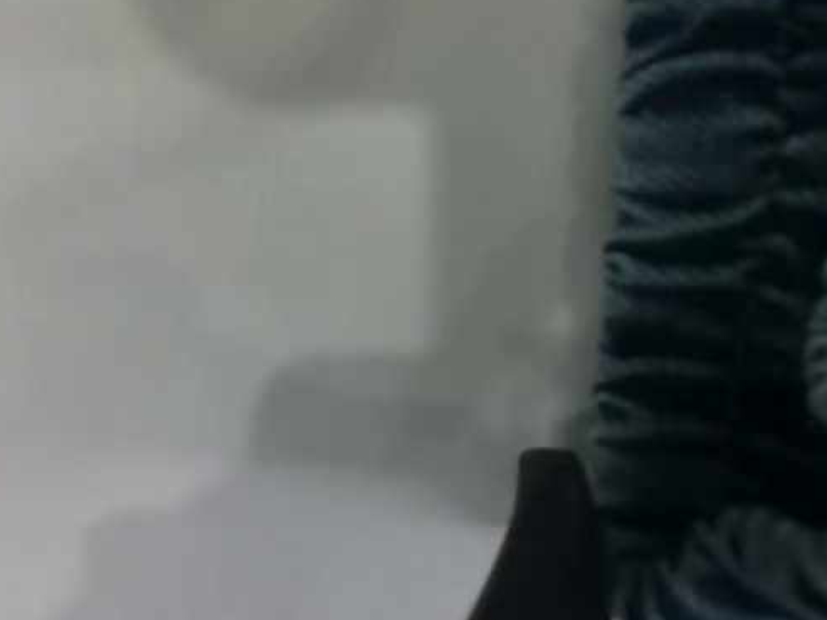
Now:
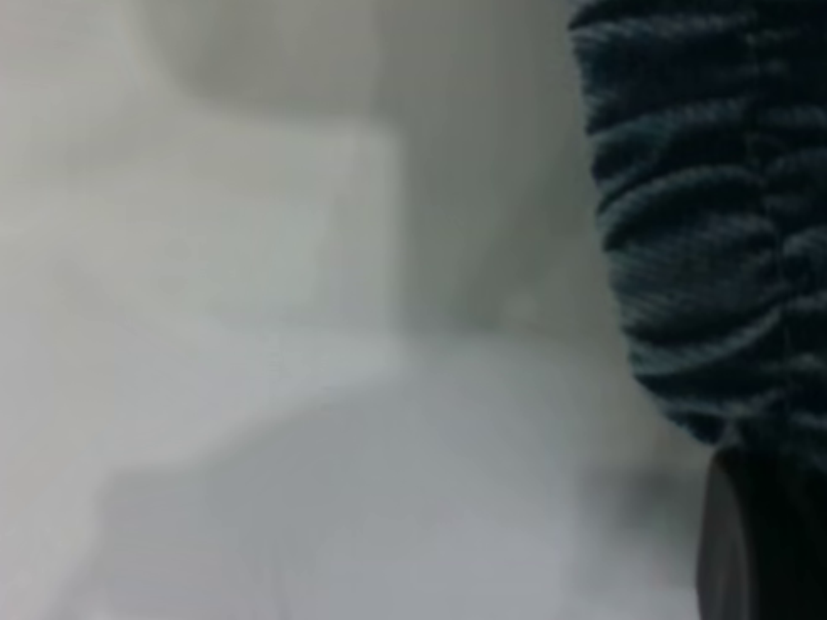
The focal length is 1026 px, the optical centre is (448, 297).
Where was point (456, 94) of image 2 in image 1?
[481, 73]
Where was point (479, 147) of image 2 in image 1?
[508, 133]
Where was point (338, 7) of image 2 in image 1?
out of view
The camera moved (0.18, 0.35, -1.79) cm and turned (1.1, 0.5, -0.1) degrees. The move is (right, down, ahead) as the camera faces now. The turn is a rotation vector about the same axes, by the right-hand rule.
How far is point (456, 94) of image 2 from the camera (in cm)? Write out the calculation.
In image 1: (481, 73)
Lens distortion: small
Corrected for the turn = (481, 73) rotated by (-1.1, -0.5, 0.1) degrees = (472, 94)
Parallax in x = 472 − 456 = 16 px
Pixels from centre = 472 − 448 = 24 px
Depth = (focal length × move right − pixels from centre × move ahead) / parallax = (1026 × 0.18 − 24 × (-1.79)) / 16 = (184.68 − (-42.96)) / 16 = 227.64 / 16 = 14.2 cm
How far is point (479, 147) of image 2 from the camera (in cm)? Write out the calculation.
In image 1: (508, 133)
Lens distortion: small
Corrected for the turn = (508, 133) rotated by (-1.1, -0.5, 0.1) degrees = (499, 153)
Parallax in x = 499 − 479 = 20 px
Pixels from centre = 499 − 448 = 51 px
Depth = (focal length × move right − pixels from centre × move ahead) / parallax = (1026 × 0.18 − 51 × (-1.79)) / 20 = (184.68 − (-91.29)) / 20 = 275.97 / 20 = 13.8 cm
